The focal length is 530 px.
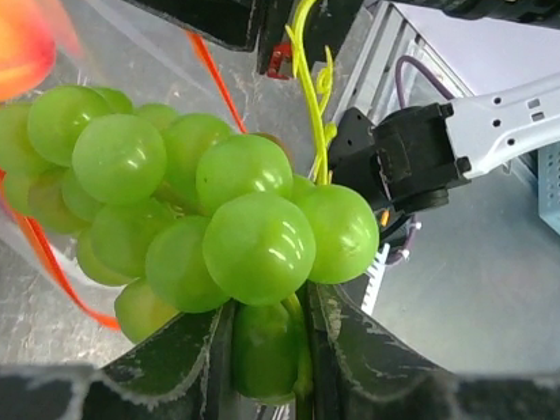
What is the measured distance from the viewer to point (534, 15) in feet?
0.475

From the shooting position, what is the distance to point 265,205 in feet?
0.336

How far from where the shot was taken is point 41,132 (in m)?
0.125

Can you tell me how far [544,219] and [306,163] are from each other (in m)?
0.463

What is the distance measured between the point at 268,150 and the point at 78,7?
382 mm

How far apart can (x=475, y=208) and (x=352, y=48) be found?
0.272m

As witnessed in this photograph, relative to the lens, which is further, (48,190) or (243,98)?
(243,98)

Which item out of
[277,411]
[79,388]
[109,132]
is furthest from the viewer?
[277,411]

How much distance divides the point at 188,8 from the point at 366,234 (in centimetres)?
10.0

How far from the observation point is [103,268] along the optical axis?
0.130 m

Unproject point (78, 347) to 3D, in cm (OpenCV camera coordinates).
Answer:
(-13.8, 9.4, 36.3)

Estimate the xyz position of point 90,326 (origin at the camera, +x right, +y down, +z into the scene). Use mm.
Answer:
(-132, 81, 372)

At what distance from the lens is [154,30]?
18.38 inches

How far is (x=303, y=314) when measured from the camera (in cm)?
11.1

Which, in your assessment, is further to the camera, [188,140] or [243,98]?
[243,98]

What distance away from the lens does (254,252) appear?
0.099m

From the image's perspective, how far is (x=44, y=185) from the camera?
13.6 cm
